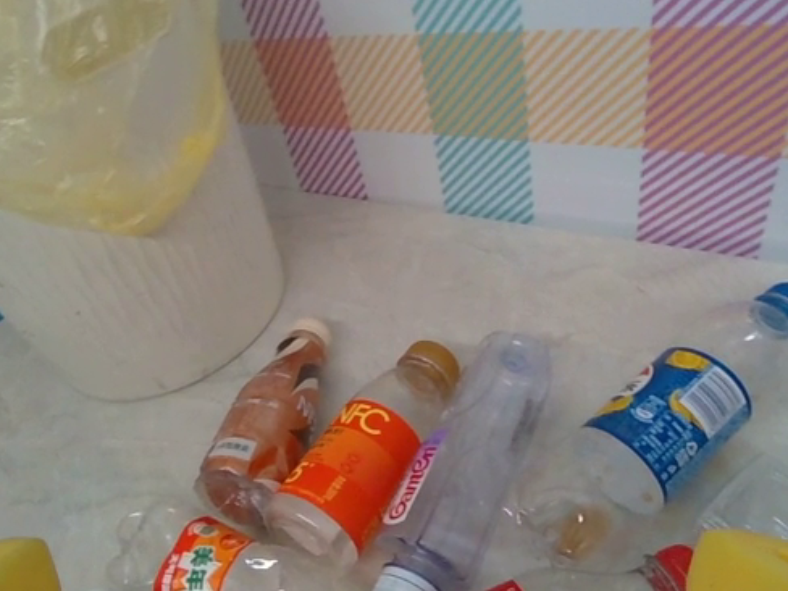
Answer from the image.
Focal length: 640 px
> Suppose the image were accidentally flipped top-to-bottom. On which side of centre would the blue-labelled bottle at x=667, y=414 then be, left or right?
right
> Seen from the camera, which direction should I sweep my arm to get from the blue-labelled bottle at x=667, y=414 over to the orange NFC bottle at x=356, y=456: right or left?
left
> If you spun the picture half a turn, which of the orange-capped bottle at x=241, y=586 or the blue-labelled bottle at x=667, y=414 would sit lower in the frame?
the blue-labelled bottle
